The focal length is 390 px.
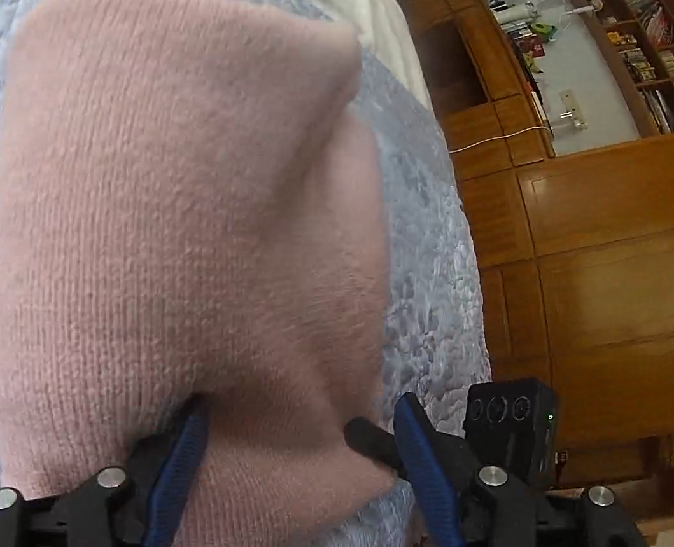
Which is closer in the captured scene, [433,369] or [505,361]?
[433,369]

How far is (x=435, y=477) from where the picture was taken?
8.1 centimetres

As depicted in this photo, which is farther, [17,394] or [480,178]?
[480,178]

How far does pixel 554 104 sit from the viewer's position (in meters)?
1.881

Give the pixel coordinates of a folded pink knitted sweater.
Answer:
(173,217)

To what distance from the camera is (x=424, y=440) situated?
0.310 feet

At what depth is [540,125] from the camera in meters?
1.400

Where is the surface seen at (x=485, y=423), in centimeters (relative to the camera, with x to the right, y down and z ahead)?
(12.2, 11.9, 28.3)

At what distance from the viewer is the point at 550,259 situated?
1370mm

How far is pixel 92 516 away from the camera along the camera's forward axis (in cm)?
5.3

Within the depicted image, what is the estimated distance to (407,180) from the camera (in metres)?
0.453

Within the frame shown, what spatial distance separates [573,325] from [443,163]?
3.459ft

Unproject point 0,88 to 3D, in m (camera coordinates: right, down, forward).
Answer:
(-0.158, -0.095, 0.119)

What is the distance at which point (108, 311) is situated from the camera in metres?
0.090

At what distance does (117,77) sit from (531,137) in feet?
5.501

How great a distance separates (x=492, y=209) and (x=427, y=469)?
5.212ft

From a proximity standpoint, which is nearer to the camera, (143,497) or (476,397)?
(143,497)

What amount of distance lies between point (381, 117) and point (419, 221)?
0.436 ft
